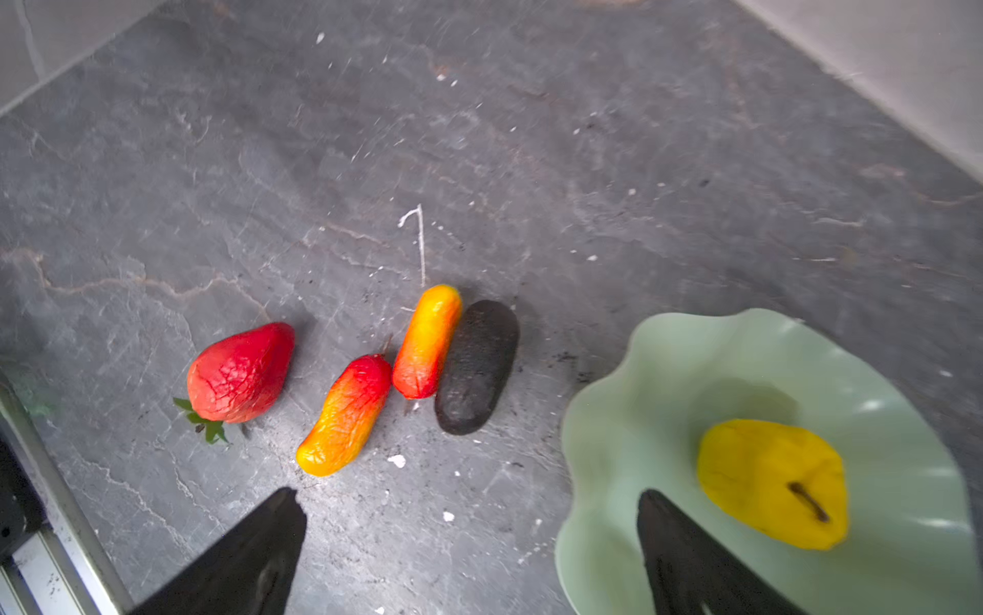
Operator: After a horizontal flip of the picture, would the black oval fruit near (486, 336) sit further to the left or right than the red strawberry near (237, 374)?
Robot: left
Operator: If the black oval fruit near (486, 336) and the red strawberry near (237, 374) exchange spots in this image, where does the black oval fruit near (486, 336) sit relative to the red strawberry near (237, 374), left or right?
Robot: left
